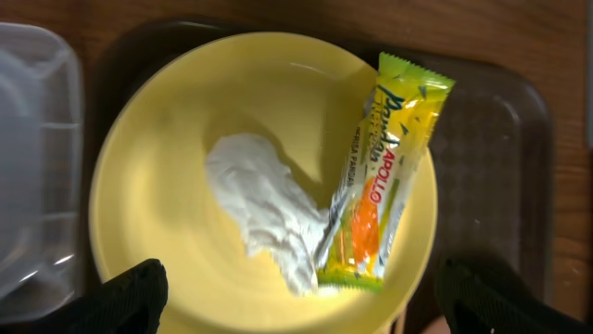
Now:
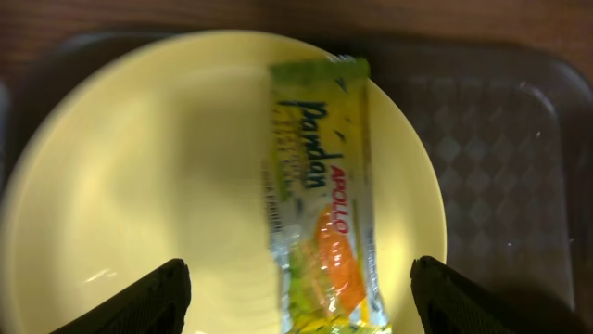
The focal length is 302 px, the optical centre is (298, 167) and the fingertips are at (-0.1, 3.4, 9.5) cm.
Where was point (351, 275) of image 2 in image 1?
[370, 235]
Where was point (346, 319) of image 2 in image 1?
[355, 268]
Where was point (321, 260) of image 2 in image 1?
[354, 218]
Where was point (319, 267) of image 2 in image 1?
[351, 223]
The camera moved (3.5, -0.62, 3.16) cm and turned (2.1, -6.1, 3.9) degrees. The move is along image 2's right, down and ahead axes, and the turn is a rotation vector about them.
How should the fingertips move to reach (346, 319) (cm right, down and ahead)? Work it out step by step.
Match in image 1: (355, 268)
Lens distortion: small
With the camera's turn undone = (355, 268) rotated by (-2.1, 6.1, -3.9) degrees = (398, 278)
Parallax in x = 398 - 346 = 52 px
Pixels from centre = 398 - 298 = 100 px
Depth = (focal length × move right - pixels from centre × move ahead) / parallax = (302 × 3.5 - 100 × 3.16) / 52 = (1057 - 316) / 52 = 741 / 52 = 14.2 cm
Right of the camera = (x - centre x) × depth / focal length = (346 - 298) × 14.2 / 302 = 2.3 cm
Down from the camera = (y - centre y) × depth / focal length = (319 - 167) × 14.2 / 302 = 7.1 cm
Offset = (right, down, depth) - fingertips = (2.3, 7.1, 14.2) - (-0.1, 3.4, 9.5) = (2.4, 3.7, 4.7) cm
Would closing now pinch that exact spot? no
